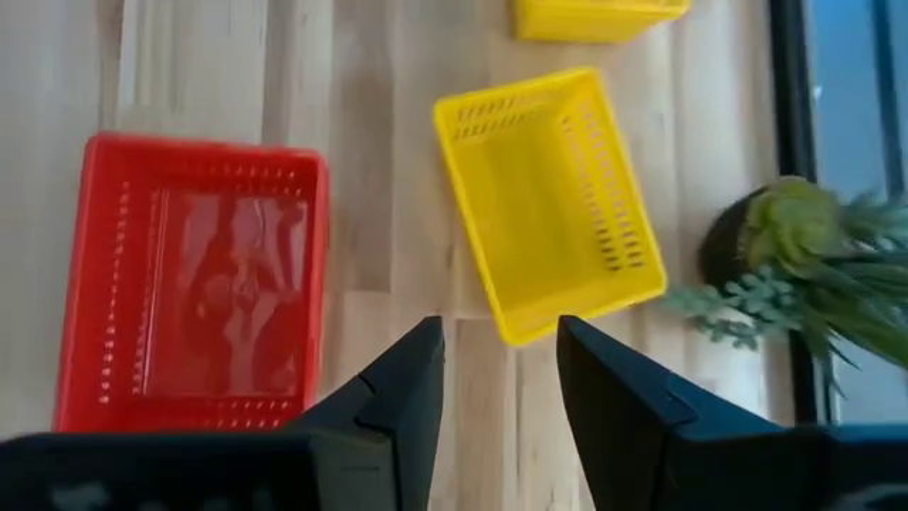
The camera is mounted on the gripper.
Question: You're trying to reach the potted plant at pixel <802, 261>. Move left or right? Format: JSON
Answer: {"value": "right"}

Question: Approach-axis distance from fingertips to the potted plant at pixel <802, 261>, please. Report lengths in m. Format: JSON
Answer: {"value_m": 0.177}

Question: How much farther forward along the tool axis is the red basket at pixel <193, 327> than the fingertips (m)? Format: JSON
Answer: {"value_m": 0.158}

